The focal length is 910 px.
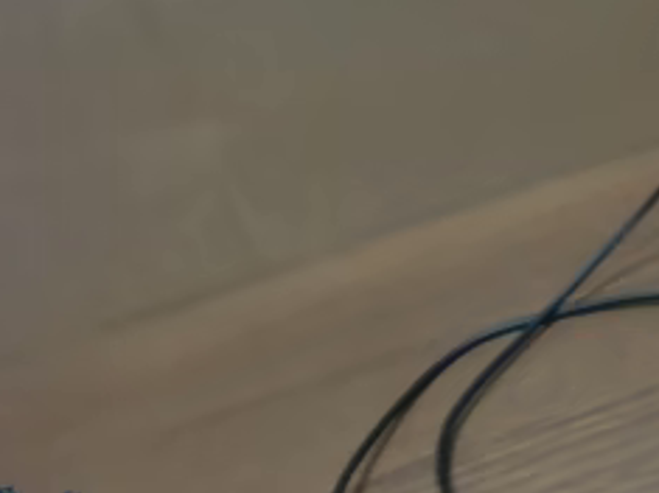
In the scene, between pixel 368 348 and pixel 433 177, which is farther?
pixel 433 177

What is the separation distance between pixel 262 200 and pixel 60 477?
220 mm

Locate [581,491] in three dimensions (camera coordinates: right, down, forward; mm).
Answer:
(101, 99, 357)

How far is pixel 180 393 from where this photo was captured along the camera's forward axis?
0.58 m

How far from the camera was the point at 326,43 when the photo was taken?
609 millimetres

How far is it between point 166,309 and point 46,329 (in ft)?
0.31

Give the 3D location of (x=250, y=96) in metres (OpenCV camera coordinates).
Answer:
(-0.050, -0.101, 0.632)

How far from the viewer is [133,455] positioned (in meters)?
0.54

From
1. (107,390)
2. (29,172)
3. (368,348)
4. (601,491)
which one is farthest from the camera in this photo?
(29,172)

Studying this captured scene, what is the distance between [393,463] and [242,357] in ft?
0.60

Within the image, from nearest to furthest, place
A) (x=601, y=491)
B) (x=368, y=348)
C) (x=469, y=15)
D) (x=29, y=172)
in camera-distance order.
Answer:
(x=601, y=491)
(x=368, y=348)
(x=469, y=15)
(x=29, y=172)

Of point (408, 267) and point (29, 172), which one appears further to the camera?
point (29, 172)

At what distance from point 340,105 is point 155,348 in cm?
20.6

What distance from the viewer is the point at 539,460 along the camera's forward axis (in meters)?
0.39

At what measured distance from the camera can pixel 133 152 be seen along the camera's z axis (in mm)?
661

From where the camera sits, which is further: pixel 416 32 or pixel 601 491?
pixel 416 32

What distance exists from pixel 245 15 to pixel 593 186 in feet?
0.83

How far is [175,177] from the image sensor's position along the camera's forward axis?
665 mm

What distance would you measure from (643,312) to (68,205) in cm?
41.8

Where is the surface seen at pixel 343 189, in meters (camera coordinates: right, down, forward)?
(0.012, -0.041, 0.652)

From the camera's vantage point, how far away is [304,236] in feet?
2.20

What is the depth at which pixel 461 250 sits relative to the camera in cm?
58.8

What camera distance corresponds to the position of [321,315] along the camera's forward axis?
0.59 meters
